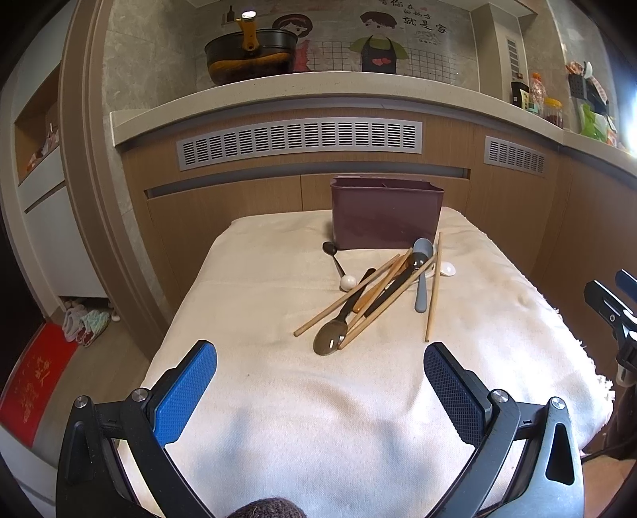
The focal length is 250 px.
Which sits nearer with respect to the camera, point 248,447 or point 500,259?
point 248,447

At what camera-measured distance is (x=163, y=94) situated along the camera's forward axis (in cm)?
57.9

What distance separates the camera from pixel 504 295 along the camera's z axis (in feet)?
0.912

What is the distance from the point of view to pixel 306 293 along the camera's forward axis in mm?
318

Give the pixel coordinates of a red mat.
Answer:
(36,378)

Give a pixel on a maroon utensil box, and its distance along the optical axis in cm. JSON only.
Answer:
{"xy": [385, 218], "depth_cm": 37.0}

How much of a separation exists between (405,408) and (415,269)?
8.17 inches

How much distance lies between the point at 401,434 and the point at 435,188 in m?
0.368

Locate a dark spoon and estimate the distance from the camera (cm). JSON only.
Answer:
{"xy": [330, 341], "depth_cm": 24.3}

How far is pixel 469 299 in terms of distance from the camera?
283 mm

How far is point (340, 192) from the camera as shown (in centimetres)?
35.0

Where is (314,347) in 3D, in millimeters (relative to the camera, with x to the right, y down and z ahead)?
(-5, 79, 242)

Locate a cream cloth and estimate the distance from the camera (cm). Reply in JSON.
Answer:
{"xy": [318, 399], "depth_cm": 19.1}

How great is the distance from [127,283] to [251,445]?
0.630 m

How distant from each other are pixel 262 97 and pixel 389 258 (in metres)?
0.414

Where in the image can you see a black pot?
[251, 54]

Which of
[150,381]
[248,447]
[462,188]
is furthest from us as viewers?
[462,188]

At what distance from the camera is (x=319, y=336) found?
25.0 cm

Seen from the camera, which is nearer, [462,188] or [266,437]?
[266,437]

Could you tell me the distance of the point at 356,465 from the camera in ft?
0.454

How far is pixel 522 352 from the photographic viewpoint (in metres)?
0.196

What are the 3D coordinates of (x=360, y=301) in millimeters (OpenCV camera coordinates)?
(49, 39, 292)

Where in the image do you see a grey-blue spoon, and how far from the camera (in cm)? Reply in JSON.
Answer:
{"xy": [421, 279], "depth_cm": 31.8}
